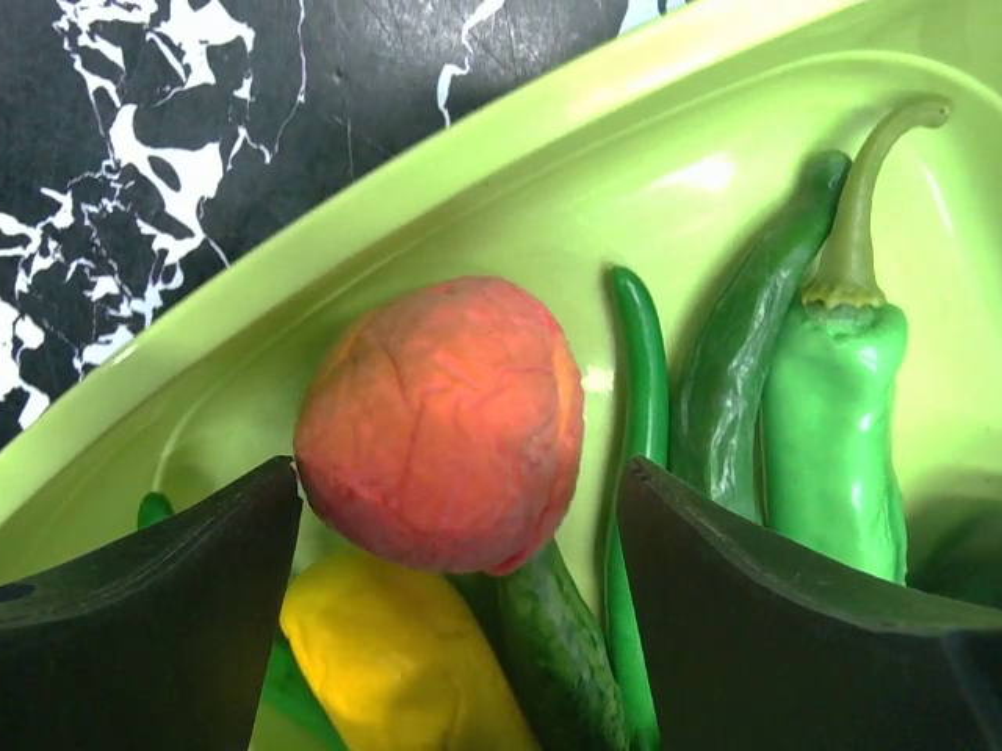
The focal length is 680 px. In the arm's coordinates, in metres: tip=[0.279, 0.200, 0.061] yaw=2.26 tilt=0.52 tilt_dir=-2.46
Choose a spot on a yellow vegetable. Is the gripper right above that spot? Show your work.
Yellow vegetable: pixel (392, 650)
Spot straight below the gripper: (455, 469)
Offset right in the picture ≈ -0.015 m
Offset up in the picture ≈ -0.050 m
Picture right, in the arm's axes = (cos(yaw), sin(yaw)) = (cos(2.26), sin(2.26)) = (-0.636, 0.772)
Picture up, in the arm's axes = (-sin(yaw), cos(yaw)) = (-0.772, -0.636)
Move = offset right × picture right + offset up × picture up = -0.015 × (-0.636, 0.772) + (-0.050) × (-0.772, -0.636) = (0.048, 0.020) m
New position = tip + move = (0.279, 0.200) + (0.048, 0.020) = (0.327, 0.220) m
Distance to move = √(0.048² + 0.020²) = 0.052 m
Lined up (within 0.02 m)? 0.052 ≥ 0.02, so no
